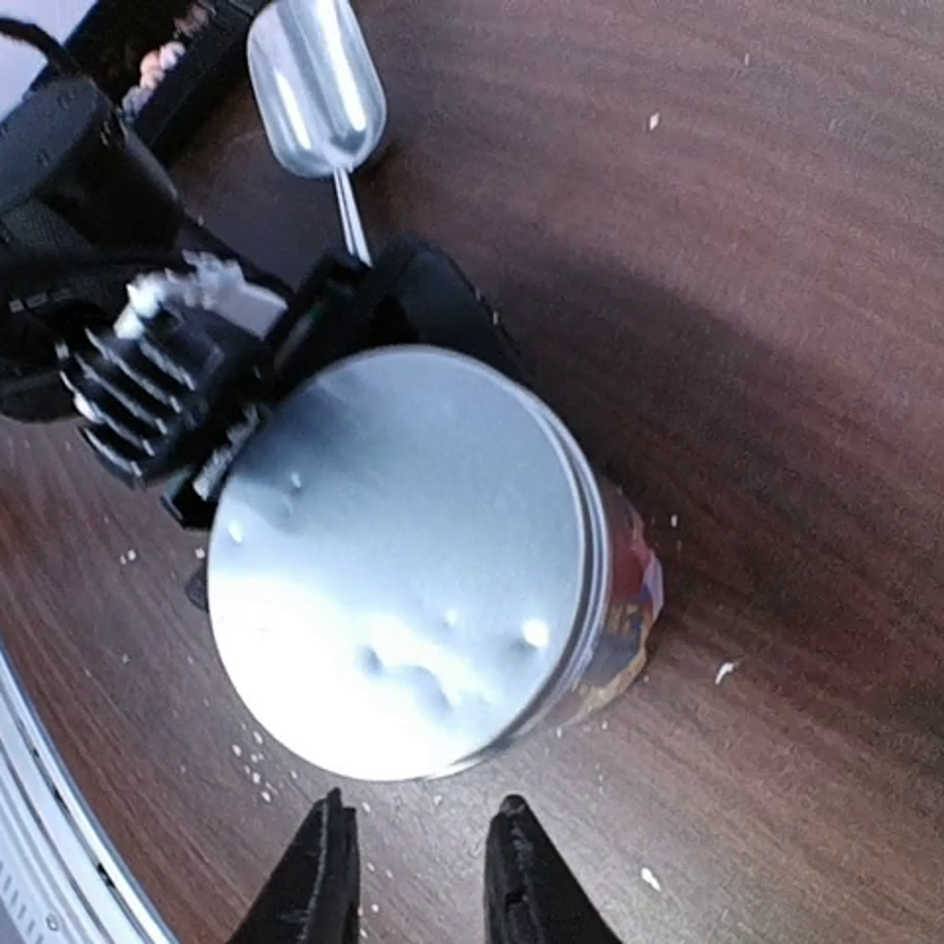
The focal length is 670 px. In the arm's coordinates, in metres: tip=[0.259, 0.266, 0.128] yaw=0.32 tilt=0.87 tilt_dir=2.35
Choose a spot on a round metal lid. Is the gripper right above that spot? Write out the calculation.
Round metal lid: at (396, 571)
Going straight down, the gripper lands at: (597, 752)
Offset right in the image ≈ -0.010 m
Offset up in the image ≈ 0.043 m
Image right, in the arm's axes = (cos(yaw), sin(yaw)) = (cos(0.32), sin(0.32)) = (0.949, 0.315)
Image up, in the arm's axes = (-sin(yaw), cos(yaw)) = (-0.315, 0.949)
Move = offset right * image right + offset up * image up = -0.010 * (0.949, 0.315) + 0.043 * (-0.315, 0.949) = (-0.023, 0.038) m
New position = tip + move = (0.259, 0.266) + (-0.023, 0.038) = (0.236, 0.304) m
Distance to move = sqrt((-0.023)^2 + 0.038^2) = 0.044 m
Lined up (within 0.02 m)? 0.044 >= 0.02, so no
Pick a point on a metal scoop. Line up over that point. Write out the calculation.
Metal scoop: at (313, 77)
Going straight down, the gripper lands at: (597, 752)
Offset right in the image ≈ -0.082 m
Offset up in the image ≈ 0.289 m
Image right, in the arm's axes = (cos(yaw), sin(yaw)) = (cos(0.32), sin(0.32)) = (0.949, 0.315)
Image up, in the arm's axes = (-sin(yaw), cos(yaw)) = (-0.315, 0.949)
Move = offset right * image right + offset up * image up = -0.082 * (0.949, 0.315) + 0.289 * (-0.315, 0.949) = (-0.169, 0.248) m
New position = tip + move = (0.259, 0.266) + (-0.169, 0.248) = (0.090, 0.514) m
Distance to move = sqrt((-0.169)^2 + 0.248^2) = 0.300 m
Lined up before the move (within 0.02 m)? 0.300 >= 0.02, so no
